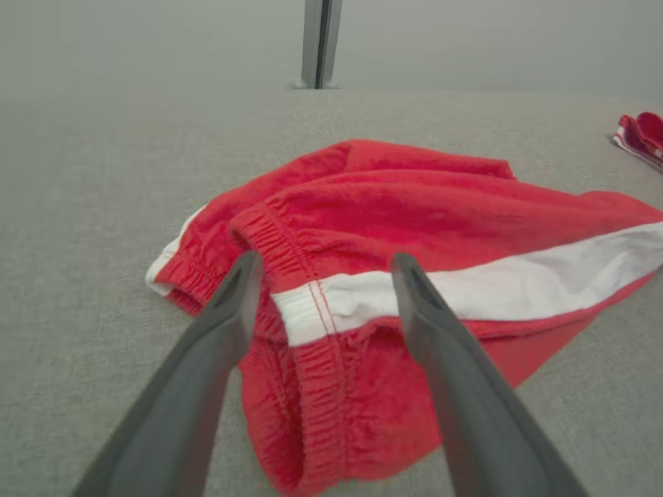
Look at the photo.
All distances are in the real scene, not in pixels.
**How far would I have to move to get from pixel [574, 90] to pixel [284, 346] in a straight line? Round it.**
101 cm.

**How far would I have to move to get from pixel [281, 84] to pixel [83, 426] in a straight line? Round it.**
68 cm.

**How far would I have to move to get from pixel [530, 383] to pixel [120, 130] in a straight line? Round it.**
36 cm.

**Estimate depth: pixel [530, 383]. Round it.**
18 cm.

